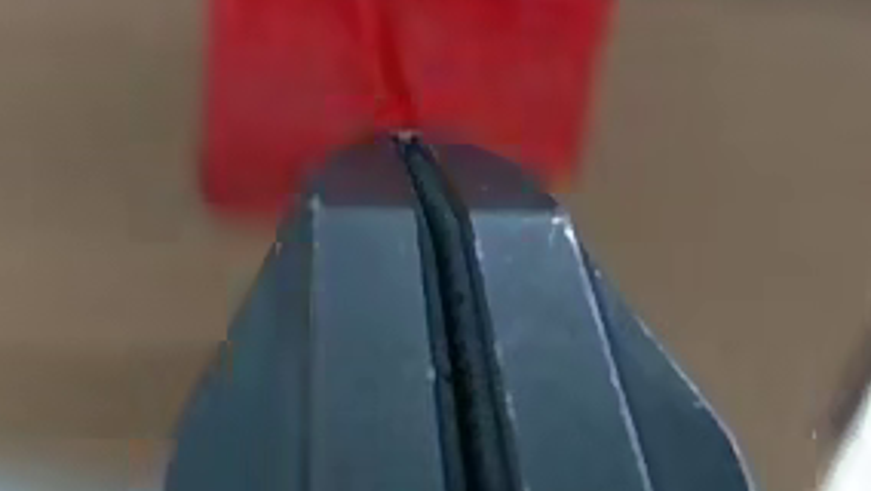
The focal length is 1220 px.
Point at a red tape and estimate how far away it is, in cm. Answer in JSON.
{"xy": [363, 16], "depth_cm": 11.3}
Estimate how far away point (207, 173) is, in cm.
11.9
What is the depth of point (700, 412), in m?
0.065
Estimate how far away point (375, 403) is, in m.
0.061
